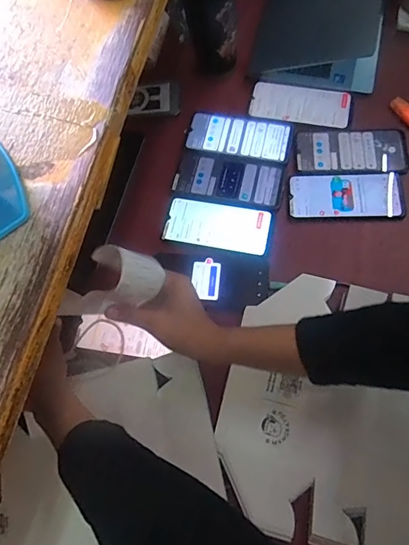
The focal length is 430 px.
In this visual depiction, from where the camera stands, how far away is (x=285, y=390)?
0.545 metres

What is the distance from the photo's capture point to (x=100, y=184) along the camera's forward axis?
0.207 m

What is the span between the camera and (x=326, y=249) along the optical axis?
0.631 meters

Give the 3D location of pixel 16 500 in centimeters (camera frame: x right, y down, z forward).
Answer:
(-22.4, 27.0, 56.3)

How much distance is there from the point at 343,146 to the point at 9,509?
0.663 metres

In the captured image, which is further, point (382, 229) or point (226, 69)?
point (226, 69)

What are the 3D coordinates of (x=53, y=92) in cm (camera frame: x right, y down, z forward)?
(-7.5, -9.2, 21.0)

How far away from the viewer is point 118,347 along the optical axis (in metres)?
0.602

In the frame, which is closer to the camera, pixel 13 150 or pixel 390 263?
pixel 13 150

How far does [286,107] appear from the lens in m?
0.684

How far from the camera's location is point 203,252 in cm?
62.3

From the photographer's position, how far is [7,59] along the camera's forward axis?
0.720 ft

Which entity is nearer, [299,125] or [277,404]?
[277,404]

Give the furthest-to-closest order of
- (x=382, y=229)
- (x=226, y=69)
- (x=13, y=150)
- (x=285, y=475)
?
(x=226, y=69) → (x=382, y=229) → (x=285, y=475) → (x=13, y=150)

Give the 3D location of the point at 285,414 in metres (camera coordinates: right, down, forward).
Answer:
(0.099, 0.168, 0.540)

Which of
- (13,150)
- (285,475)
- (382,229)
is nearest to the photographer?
(13,150)

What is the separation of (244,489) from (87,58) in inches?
19.06

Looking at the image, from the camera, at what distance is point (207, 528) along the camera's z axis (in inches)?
13.27

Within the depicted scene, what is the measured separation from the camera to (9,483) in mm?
565

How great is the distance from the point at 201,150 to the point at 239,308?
261 mm

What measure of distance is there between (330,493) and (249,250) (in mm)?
308

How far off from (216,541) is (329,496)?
0.234 m

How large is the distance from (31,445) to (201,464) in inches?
8.51
